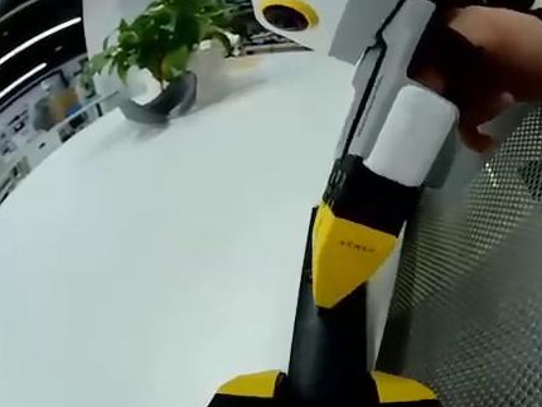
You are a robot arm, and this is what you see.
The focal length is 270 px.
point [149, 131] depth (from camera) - 48.5 centimeters.
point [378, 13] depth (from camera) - 7.8 centimeters.
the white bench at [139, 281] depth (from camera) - 18.3 centimeters.
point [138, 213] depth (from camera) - 25.7 centimeters.
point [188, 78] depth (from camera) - 51.0 centimeters.
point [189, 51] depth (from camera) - 48.5 centimeters.
